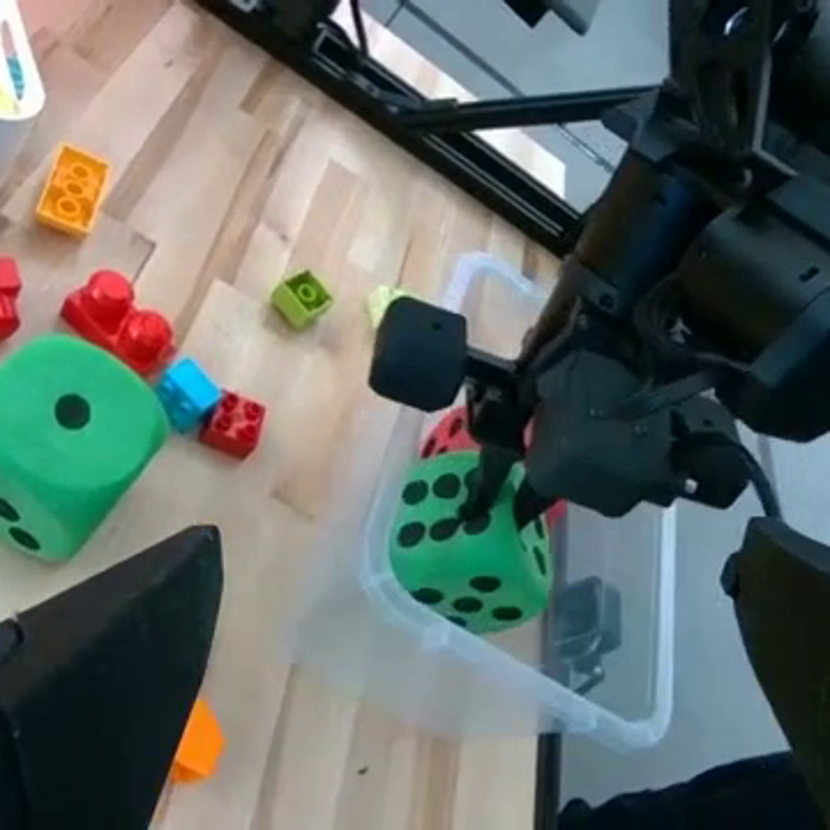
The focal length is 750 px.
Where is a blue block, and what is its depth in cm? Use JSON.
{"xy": [187, 393], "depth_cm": 43.4}
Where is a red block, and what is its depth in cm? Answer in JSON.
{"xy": [127, 330], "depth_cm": 43.4}
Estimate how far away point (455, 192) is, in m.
0.755
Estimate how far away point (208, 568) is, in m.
0.101
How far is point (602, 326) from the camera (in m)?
0.313
